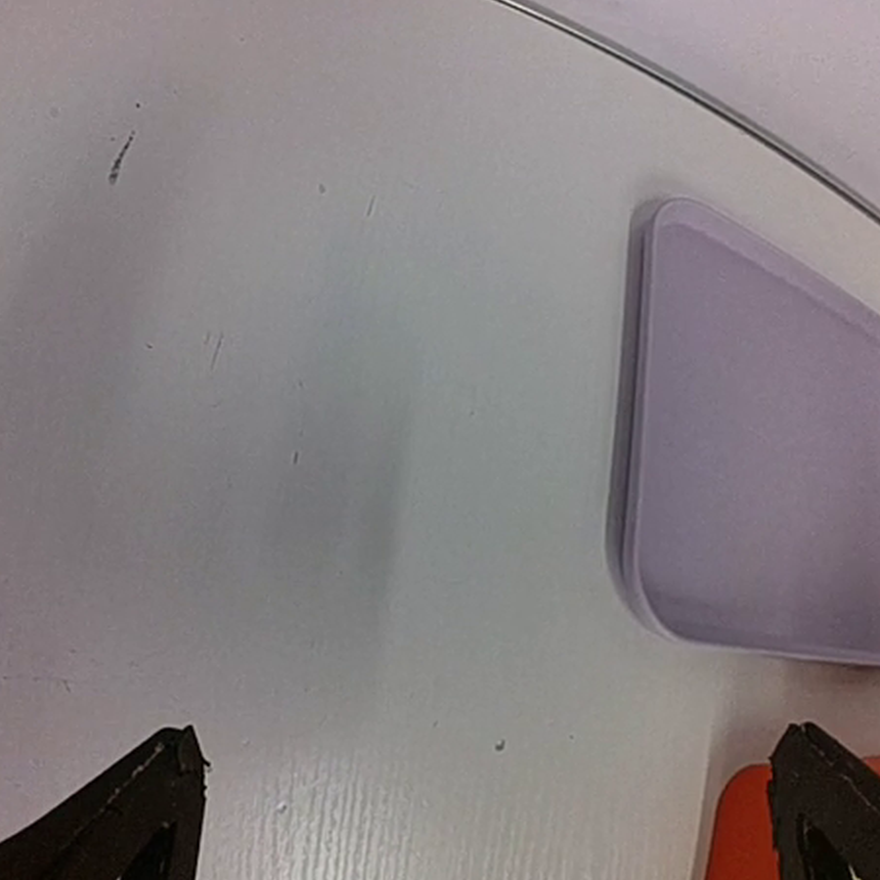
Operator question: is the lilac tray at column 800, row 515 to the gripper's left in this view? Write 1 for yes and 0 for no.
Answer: 0
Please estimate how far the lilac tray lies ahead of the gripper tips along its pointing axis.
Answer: approx. 201mm
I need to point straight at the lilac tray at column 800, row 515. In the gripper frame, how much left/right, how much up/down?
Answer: 158mm right; 81mm down
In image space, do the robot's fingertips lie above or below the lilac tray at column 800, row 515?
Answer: below
